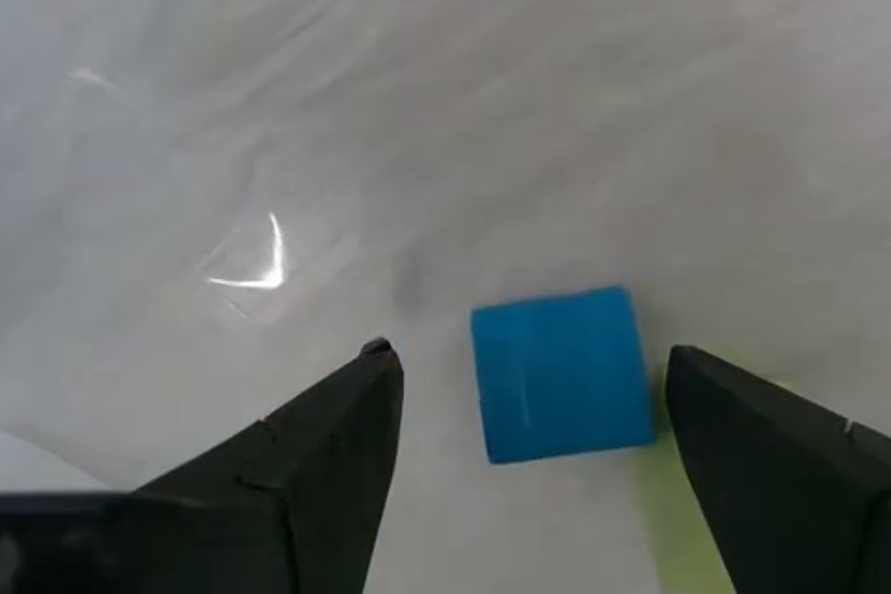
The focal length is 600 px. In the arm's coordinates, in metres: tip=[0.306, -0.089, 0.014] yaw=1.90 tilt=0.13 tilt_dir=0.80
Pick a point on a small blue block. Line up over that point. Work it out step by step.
Small blue block: pixel (558, 354)
Going straight down, the gripper lands at: (539, 369)
Error right in the image ≈ 0.004 m
Error up in the image ≈ 0.004 m
Image right, in the arm's axes = (cos(yaw), sin(yaw)) = (cos(1.90), sin(1.90)) = (-0.323, 0.946)
Image up, in the arm's axes = (-sin(yaw), cos(yaw)) = (-0.946, -0.323)
Move = error right · image right + error up · image up = 0.004 · (-0.323, 0.946) + 0.004 · (-0.946, -0.323) = (-0.005, 0.002) m
Goal = tip + move = (0.306, -0.089) + (-0.005, 0.002) = (0.301, -0.087) m
Length of the move = √((-0.005)² + 0.002²) = 0.005 m
Lined up before moving (within 0.02 m)? 0.005 < 0.02, so yes
